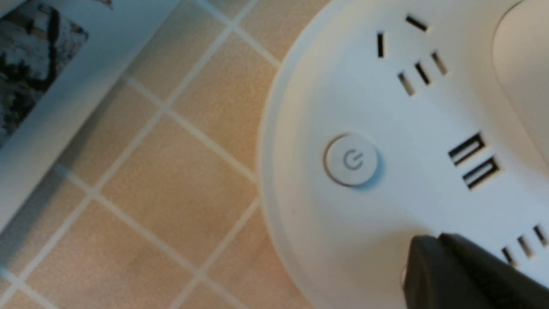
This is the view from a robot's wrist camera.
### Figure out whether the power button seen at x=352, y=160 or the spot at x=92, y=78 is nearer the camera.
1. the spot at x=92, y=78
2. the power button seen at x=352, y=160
2

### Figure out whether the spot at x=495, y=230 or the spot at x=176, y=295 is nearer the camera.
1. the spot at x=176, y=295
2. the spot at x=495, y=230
2

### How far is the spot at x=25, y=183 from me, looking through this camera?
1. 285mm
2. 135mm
2

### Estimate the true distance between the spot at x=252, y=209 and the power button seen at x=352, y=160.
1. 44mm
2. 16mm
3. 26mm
1

